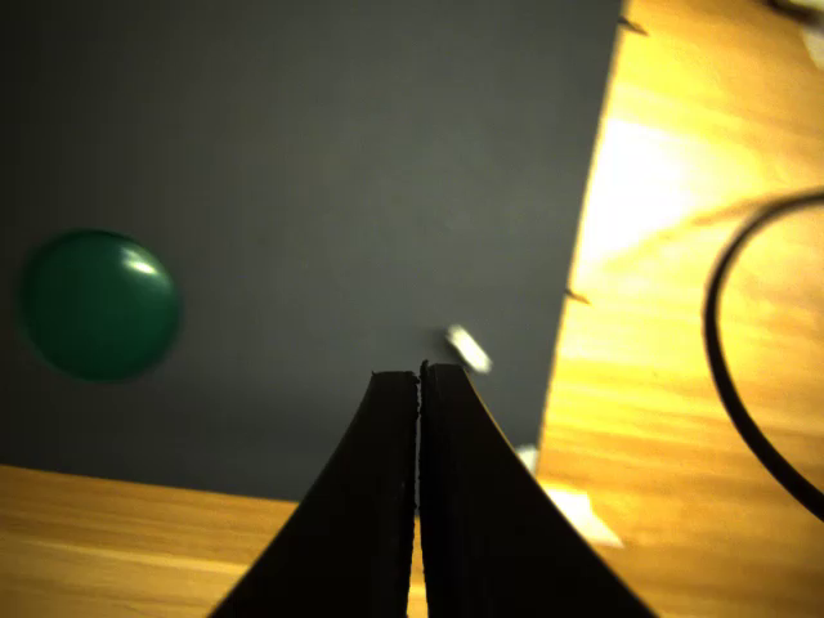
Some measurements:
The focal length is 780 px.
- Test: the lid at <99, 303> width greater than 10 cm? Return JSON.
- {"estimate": false}
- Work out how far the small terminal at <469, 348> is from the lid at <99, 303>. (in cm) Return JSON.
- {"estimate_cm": 16.5}
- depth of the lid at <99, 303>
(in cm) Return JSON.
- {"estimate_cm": 34.4}
